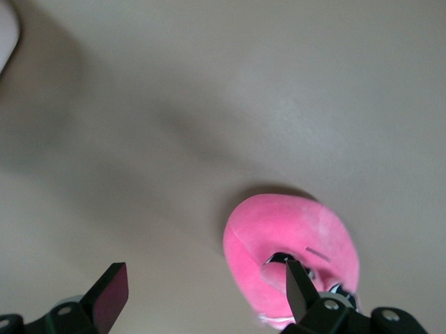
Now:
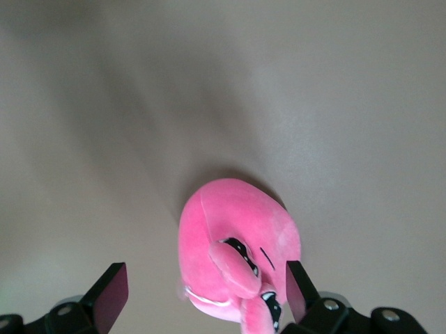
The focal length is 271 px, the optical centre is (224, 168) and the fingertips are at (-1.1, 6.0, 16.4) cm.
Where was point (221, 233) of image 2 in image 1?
[265, 253]
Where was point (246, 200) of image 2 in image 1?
[272, 211]
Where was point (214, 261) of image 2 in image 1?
[270, 284]
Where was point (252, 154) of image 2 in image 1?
[258, 165]
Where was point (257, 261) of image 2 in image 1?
[309, 263]
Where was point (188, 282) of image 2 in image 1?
[260, 310]
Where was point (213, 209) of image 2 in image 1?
[247, 234]
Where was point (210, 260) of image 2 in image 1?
[266, 284]
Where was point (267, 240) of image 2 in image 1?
[309, 238]
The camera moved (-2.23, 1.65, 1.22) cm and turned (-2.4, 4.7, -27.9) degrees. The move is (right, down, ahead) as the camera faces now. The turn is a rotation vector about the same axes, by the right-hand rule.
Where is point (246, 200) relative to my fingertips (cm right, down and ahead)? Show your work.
Same point in image 1: (272, 211)
Lens distortion: small
With the camera's turn undone = (272, 211) rotated by (2.4, -4.7, 27.9) degrees = (227, 211)
Disparity in x = 227 - 246 = -19 px
Pixels from centre = 227 - 224 = 3 px
Depth = (focal length * move right - pixels from centre * move ahead) / disparity = (271 * (-2.23) - 3 * 1.22) / (-19) = (-604.33 - 3.66) / (-19) = -607.99 / (-19) = 32.0 cm
Right of the camera = (x - centre x) * depth / focal length = (246 - 224) * 32.0 / 271 = 2.6 cm
Down from the camera = (y - centre y) * depth / focal length = (200 - 168) * 32.0 / 271 = 3.8 cm
From the fingertips = (right, down, depth) - fingertips = (2.6, 3.8, 32.0) - (-1.1, 6.0, 16.4) = (3.7, -2.2, 15.6) cm
Is that point where the fingertips would close? no
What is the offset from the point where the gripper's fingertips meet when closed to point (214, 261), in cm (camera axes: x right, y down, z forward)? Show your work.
Same point in image 1: (270, 284)
Lens distortion: small
With the camera's turn undone = (270, 284) rotated by (2.4, -4.7, 27.9) degrees = (192, 274)
Disparity in x = 192 - 214 = -22 px
Pixels from centre = 192 - 224 = -32 px
Depth = (focal length * move right - pixels from centre * move ahead) / disparity = (271 * (-2.23) - (-32) * 1.22) / (-22) = (-604.33 - (-39.04)) / (-22) = -565.29 / (-22) = 25.7 cm
Right of the camera ≈ -0.9 cm
Down from the camera ≈ 9.0 cm
From the fingertips = (right, down, depth) - fingertips = (-0.9, 9.0, 25.7) - (-1.1, 6.0, 16.4) = (0.2, 3.0, 9.3) cm
Is that point where the fingertips would close? no
